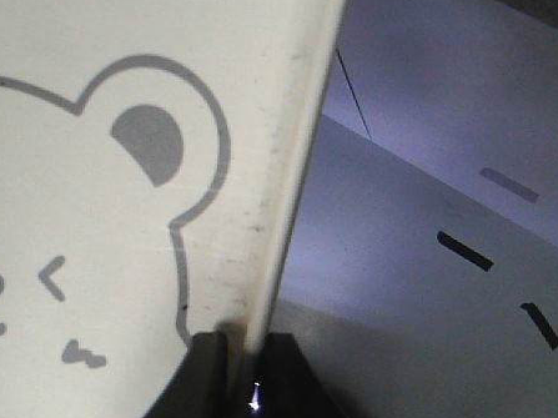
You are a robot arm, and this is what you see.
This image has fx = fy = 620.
So how far away from us is the point at column 60, row 270 in this picture?
A: 13.0 cm B: 3.6 cm C: 24.7 cm D: 6.9 cm
Answer:
A
What's the depth to the point at column 254, row 117?
A: 26.9 cm B: 11.6 cm C: 17.7 cm D: 41.0 cm
Answer:
B
Give me the depth of the point at column 129, row 100.
A: 12.3 cm B: 58.0 cm C: 26.7 cm
Answer:
A
From the camera, how far is the point at column 74, row 213?
A: 18.1 cm B: 25.6 cm C: 12.8 cm D: 36.1 cm
Answer:
C
How far away does the point at column 196, row 184 sit from the point where this was shot?
A: 6.2 cm B: 12.0 cm
Answer:
B
Guess how far the point at column 211, row 225 is from the lens.
A: 24.1 cm B: 11.9 cm
Answer:
B
Estimate the distance between the camera and the point at column 275, row 16.
A: 3.5 cm B: 5.2 cm C: 11.4 cm D: 7.7 cm
Answer:
C
